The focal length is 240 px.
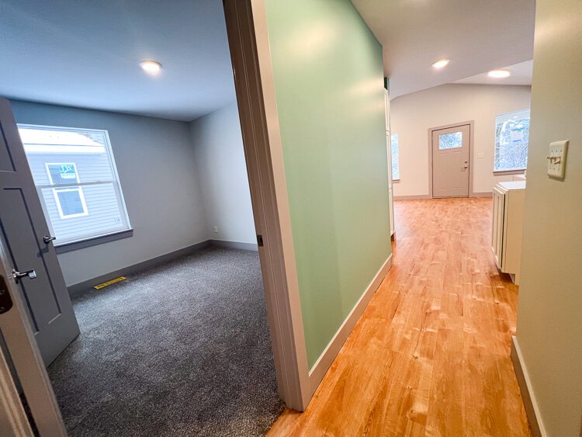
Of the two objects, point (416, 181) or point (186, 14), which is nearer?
point (186, 14)

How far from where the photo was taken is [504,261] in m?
2.12

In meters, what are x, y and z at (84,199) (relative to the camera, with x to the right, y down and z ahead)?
(-2.83, -0.27, 3.24)

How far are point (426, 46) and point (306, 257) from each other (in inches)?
112

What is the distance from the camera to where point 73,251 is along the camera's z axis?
3.07 metres

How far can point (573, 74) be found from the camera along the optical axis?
69 centimetres

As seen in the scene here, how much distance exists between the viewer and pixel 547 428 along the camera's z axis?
2.80 ft

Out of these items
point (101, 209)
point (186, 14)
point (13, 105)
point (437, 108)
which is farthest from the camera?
point (437, 108)

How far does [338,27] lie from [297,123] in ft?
3.11

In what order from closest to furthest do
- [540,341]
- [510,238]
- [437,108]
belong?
[540,341] < [510,238] < [437,108]

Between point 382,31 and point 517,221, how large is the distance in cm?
206

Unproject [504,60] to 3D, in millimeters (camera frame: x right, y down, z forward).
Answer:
(2840, -2103, 3150)

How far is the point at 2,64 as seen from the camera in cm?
191

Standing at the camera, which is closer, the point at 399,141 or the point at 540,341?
the point at 540,341

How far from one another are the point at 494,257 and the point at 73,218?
5.18 metres

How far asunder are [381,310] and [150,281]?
9.73ft

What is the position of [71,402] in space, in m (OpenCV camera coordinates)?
(-1.29, 1.08, 1.39)

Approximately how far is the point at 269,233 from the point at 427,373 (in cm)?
119

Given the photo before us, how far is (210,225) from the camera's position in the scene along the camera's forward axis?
467cm

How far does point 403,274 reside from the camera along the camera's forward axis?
252cm

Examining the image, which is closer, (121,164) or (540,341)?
(540,341)

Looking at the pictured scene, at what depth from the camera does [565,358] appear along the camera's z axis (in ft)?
2.42

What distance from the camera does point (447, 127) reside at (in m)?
6.32
